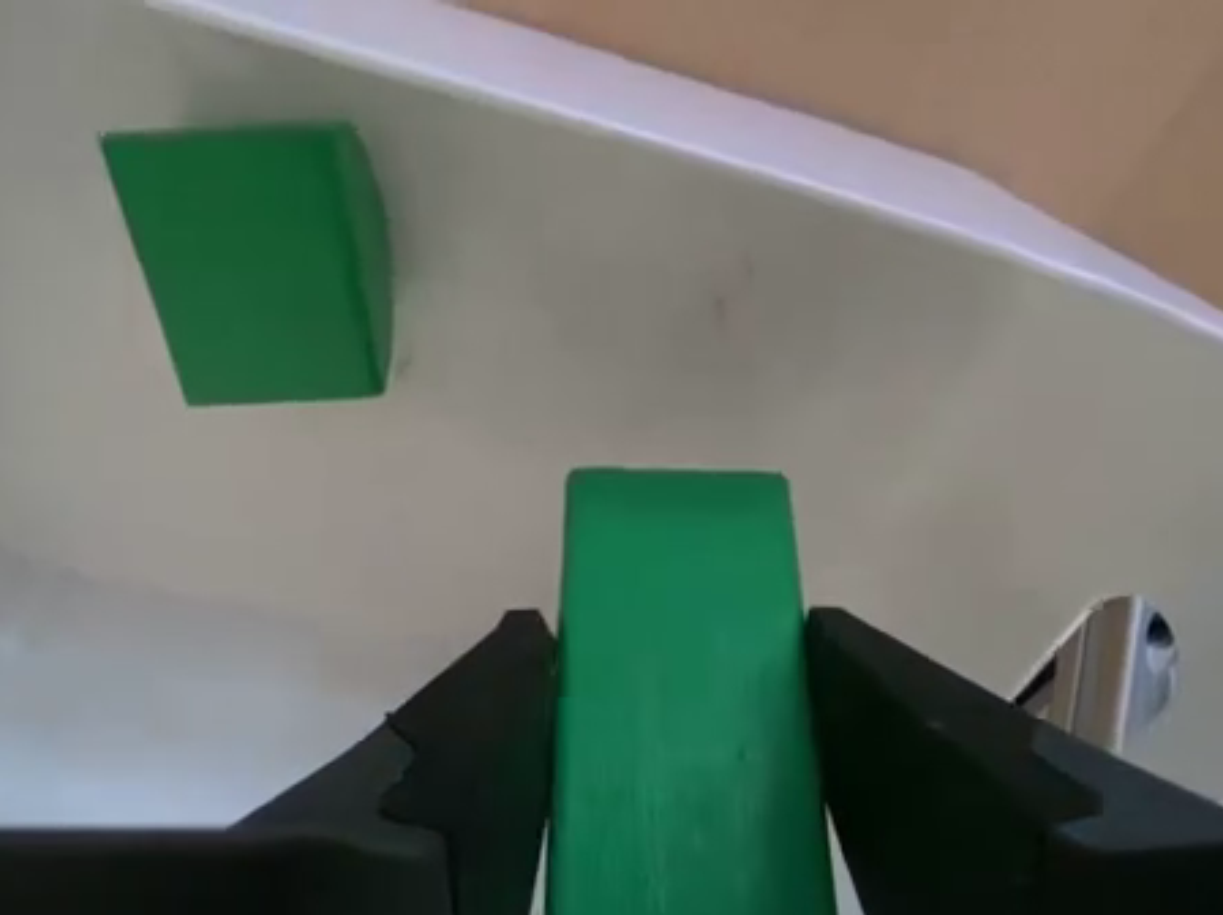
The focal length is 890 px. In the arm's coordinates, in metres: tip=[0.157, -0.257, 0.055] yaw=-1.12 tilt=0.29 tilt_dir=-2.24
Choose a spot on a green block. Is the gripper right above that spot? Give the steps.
Green block: pixel (687, 714)
Going straight down, the gripper lands at: (669, 653)
Error right in the image ~ -0.003 m
Error up in the image ~ 0.008 m (measured in the arm's xy plane; from this camera angle, the point appears below the landing spot)
Image right, in the arm's axes = (cos(yaw), sin(yaw)) = (cos(-1.12), sin(-1.12)) = (0.436, -0.900)
Image up, in the arm's axes = (-sin(yaw), cos(yaw)) = (0.900, 0.436)
Move = error right * image right + error up * image up = -0.003 * (0.436, -0.900) + 0.008 * (0.900, 0.436) = (0.006, 0.006) m
New position = tip + move = (0.157, -0.257) + (0.006, 0.006) = (0.163, -0.251) m
Distance to move = sqrt(0.006**2 + 0.006**2) = 0.008 m
Lined up (within 0.02 m)? 0.008 < 0.02, so yes
